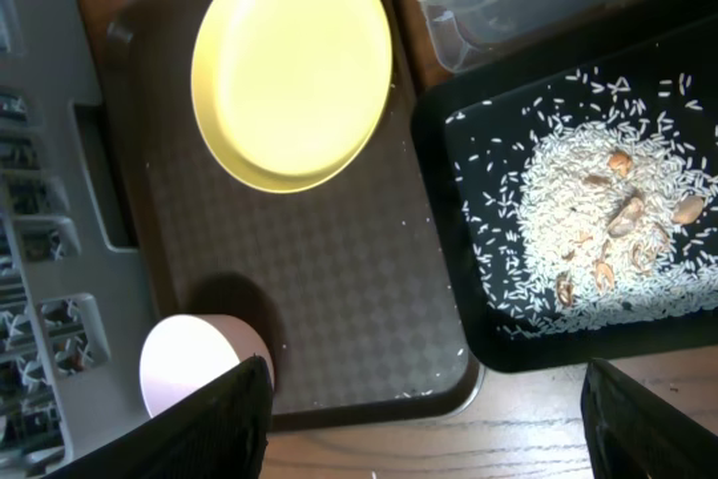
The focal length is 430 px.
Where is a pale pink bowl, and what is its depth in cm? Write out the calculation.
Position in the image: (196, 345)
Endpoints: (140, 372), (263, 341)
Size in pixels = sqrt((263 - 140)^2 + (372 - 341)^2) = 127 px
True size ≈ 11.2 cm
Distance from the camera = focal length * true size / size in pixels = 430 * 11.2 / 127 = 37.9 cm
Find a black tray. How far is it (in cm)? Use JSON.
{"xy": [662, 25], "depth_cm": 25.4}
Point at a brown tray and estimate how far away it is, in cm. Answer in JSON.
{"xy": [314, 261], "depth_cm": 35.4}
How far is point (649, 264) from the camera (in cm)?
26.5
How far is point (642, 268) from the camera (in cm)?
26.6
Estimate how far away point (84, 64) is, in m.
0.425
